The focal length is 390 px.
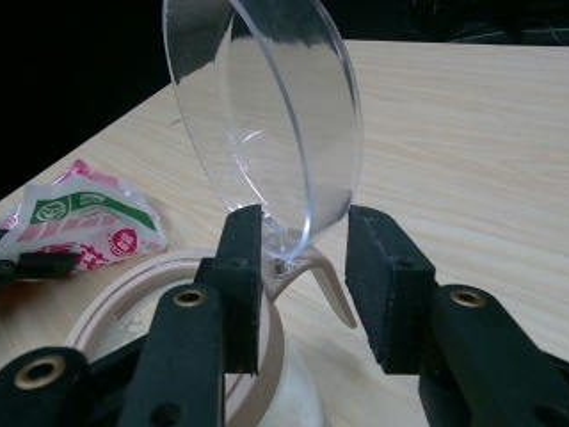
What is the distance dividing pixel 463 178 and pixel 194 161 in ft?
0.795

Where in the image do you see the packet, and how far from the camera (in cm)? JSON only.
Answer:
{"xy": [82, 221], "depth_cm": 29.0}

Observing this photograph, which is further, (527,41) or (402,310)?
(527,41)

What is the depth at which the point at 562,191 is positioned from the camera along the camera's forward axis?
9.47 inches

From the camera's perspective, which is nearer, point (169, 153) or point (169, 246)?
point (169, 246)

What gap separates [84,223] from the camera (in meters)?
0.290

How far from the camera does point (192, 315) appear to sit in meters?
0.063

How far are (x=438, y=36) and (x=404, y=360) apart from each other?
188.3cm

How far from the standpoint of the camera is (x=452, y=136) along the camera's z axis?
1.000ft

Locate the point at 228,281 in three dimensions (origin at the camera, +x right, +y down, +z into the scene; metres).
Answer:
(-0.011, 0.013, 0.072)

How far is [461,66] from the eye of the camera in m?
0.372

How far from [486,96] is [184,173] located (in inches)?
10.91

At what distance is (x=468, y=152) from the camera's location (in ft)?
0.942

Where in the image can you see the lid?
(269, 114)

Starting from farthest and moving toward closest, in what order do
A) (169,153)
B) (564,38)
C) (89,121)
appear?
(564,38) > (89,121) > (169,153)

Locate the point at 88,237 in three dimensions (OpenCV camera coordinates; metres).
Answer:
(-0.153, 0.019, 0.294)

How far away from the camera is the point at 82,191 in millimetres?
289

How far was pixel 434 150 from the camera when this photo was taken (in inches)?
11.73

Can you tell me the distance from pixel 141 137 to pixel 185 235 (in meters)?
0.205
